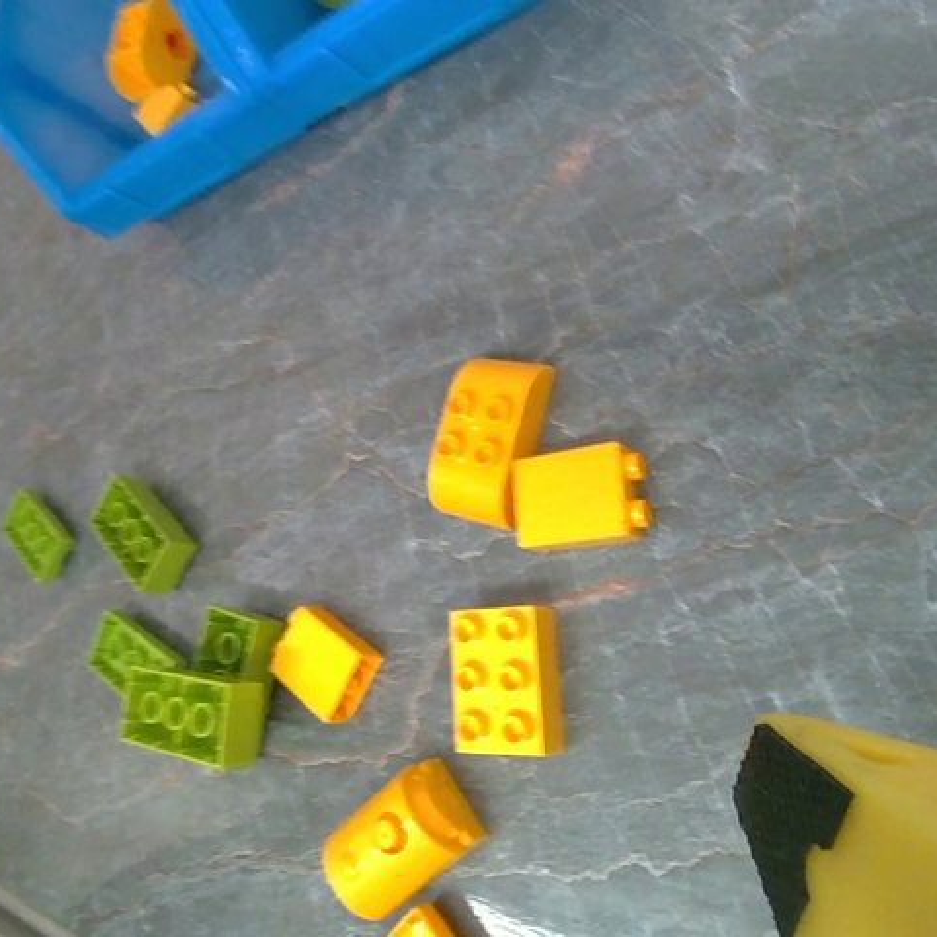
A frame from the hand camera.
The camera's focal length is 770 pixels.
Ignore everything else; how wide is the orange lego located at <498, 399>? In m, please. A rough figure will do.
The real-world width of the orange lego located at <498, 399> is close to 0.04 metres.
What is the longest measurement of the orange lego located at <498, 399>? In m, please. A rough figure will do.
Measured along its longest side, the orange lego located at <498, 399> is about 0.06 metres.
Distance of the green brick located at <147, 541> from the lens? In m, please. A rough figure will do.
The range from the camera to the green brick located at <147, 541> is 0.38 metres.
How far does the orange lego located at <498, 399> sit from the green brick located at <147, 541>? In m, please. A rough figure will do.
The orange lego located at <498, 399> lies at a distance from the green brick located at <147, 541> of about 0.20 metres.
